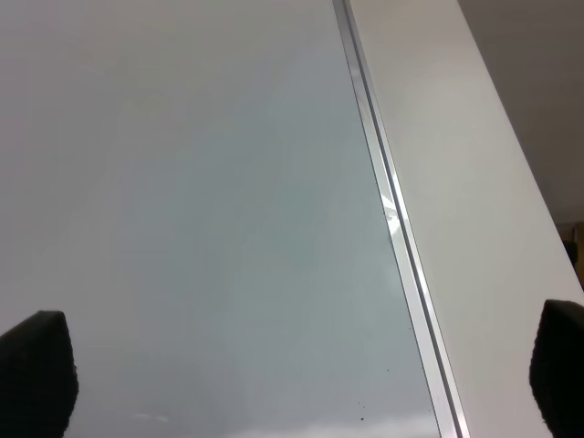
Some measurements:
| nearer the camera, the whiteboard at (182, 228) or the spot at (255, 422) | The spot at (255, 422). |
| the spot at (513, 52) camera range | 0.779 m. |
| measured depth of the spot at (131, 152) | 0.476 m. |
